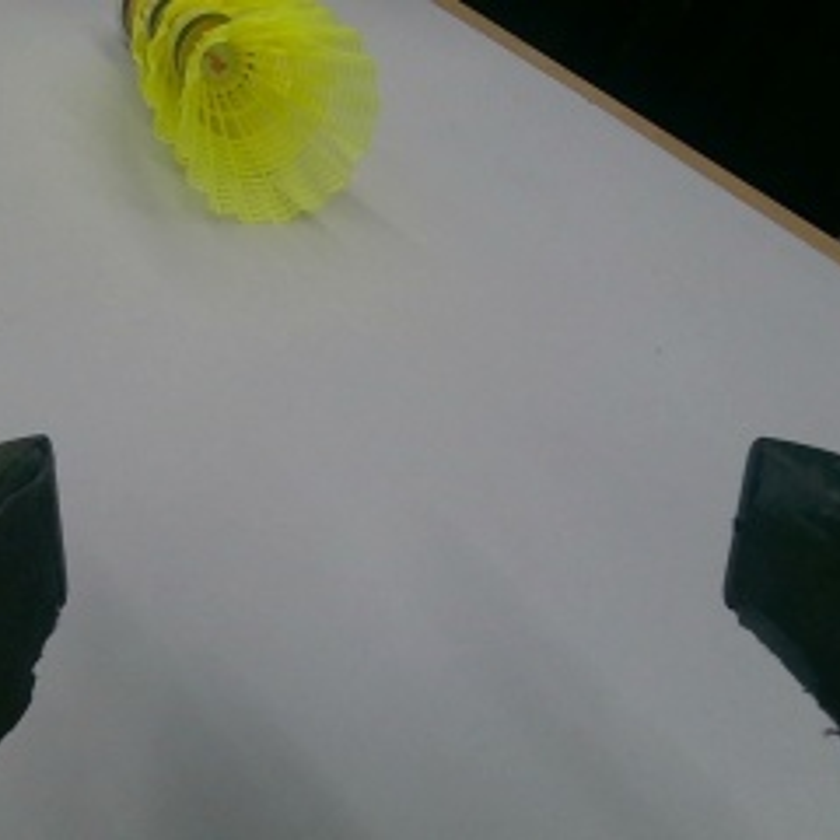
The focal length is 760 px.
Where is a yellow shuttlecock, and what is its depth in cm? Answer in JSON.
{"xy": [253, 68], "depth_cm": 24.0}
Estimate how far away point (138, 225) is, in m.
0.225
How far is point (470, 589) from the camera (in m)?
0.169
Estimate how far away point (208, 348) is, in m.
0.198
